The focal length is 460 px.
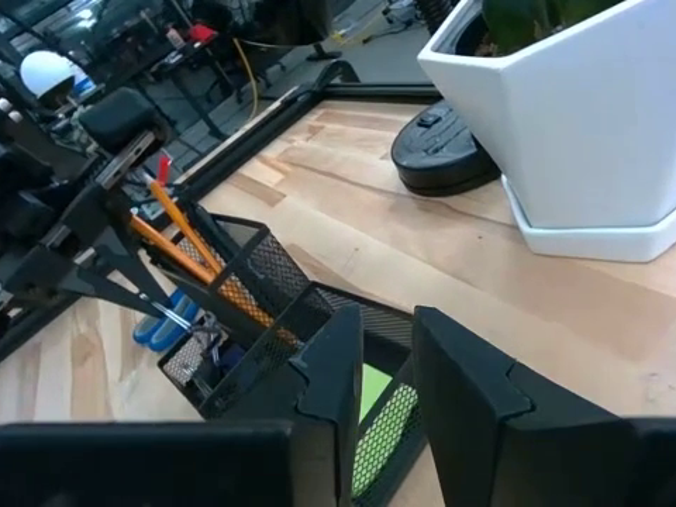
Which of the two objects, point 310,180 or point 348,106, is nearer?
point 310,180

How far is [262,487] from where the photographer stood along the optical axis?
0.116 ft

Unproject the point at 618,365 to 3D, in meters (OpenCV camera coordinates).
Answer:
(0.133, 0.053, 0.211)

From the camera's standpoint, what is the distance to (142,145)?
0.292m

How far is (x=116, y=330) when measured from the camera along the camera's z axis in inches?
20.55

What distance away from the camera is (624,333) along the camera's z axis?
22.0cm

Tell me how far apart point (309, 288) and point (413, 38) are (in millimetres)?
3760

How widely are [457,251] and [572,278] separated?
8.5 centimetres

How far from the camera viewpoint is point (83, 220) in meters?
0.266

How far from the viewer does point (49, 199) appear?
269mm

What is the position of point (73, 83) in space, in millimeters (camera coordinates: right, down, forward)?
(-1210, -779, 2114)

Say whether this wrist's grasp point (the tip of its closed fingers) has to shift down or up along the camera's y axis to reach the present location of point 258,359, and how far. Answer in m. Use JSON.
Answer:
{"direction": "down", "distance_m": 0.047}

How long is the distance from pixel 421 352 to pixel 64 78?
2.486 m

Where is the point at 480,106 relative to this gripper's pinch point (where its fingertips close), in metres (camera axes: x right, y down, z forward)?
(0.056, -0.089, 0.110)

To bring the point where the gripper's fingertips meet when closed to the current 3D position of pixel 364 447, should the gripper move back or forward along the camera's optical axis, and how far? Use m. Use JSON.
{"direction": "forward", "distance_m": 0.096}

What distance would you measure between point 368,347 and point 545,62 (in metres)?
0.189

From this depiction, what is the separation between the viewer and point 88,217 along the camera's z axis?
0.878ft

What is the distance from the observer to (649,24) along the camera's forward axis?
0.535 feet

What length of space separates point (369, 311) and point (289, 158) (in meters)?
0.411

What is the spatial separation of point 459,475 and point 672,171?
202 millimetres

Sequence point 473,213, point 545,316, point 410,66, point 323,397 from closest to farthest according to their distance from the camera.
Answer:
point 323,397 → point 545,316 → point 473,213 → point 410,66

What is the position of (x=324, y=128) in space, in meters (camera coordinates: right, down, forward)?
(-0.018, -0.176, 0.648)

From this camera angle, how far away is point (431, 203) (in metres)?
0.384

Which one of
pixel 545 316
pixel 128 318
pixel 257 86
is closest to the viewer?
pixel 545 316

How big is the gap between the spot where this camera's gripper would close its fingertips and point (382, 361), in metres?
0.179

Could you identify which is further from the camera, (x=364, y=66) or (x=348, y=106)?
(x=364, y=66)
